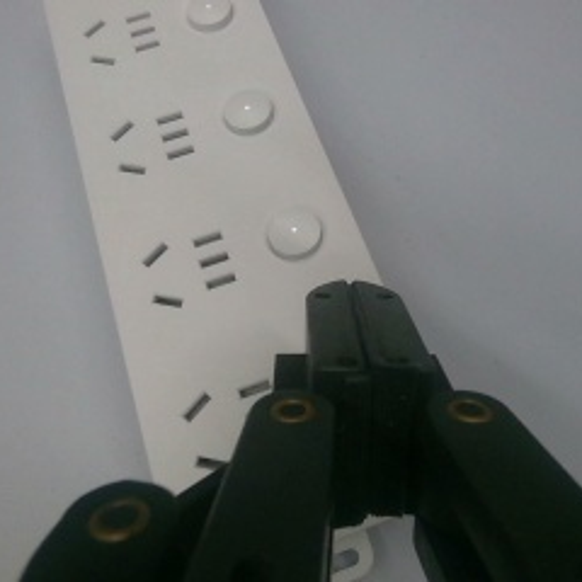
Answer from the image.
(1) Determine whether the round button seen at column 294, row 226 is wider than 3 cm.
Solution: Nope.
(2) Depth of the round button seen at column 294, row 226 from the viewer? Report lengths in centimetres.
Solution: 13.8 cm.
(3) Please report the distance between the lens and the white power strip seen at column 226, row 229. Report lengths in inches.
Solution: 5.5 in.
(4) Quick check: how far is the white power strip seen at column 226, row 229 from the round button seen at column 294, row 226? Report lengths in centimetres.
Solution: 1.8 cm.
